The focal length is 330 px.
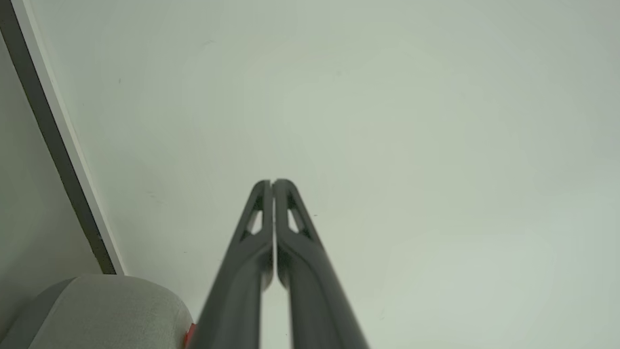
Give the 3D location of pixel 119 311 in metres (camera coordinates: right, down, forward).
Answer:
(-0.353, 0.256, 0.578)

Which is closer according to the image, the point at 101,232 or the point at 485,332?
the point at 101,232

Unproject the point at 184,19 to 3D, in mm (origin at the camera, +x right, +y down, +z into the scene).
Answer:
(-215, -269, 540)

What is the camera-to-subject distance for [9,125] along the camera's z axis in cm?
55.1

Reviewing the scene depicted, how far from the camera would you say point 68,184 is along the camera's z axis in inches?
28.01

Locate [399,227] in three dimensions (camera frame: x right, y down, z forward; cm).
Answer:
(21.7, 12.8, 85.2)

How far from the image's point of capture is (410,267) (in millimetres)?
940

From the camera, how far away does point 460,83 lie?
65.0 cm

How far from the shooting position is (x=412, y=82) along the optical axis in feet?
2.107

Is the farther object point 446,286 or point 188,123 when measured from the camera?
point 446,286

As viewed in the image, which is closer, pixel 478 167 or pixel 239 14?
pixel 239 14

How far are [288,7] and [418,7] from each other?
0.714ft

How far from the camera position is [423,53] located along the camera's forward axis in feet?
2.014

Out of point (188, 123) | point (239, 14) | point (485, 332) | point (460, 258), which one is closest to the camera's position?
point (239, 14)

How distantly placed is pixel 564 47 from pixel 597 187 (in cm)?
37.4

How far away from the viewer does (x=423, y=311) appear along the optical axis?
41.70 inches

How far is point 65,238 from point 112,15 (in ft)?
1.762

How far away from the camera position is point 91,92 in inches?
23.62

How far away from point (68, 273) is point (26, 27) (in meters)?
0.558

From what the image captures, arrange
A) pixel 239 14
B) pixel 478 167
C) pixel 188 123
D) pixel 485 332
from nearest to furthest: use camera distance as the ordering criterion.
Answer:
pixel 239 14 < pixel 188 123 < pixel 478 167 < pixel 485 332

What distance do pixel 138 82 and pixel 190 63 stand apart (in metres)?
0.114

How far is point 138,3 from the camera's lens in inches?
20.40

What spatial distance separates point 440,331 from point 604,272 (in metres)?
0.475
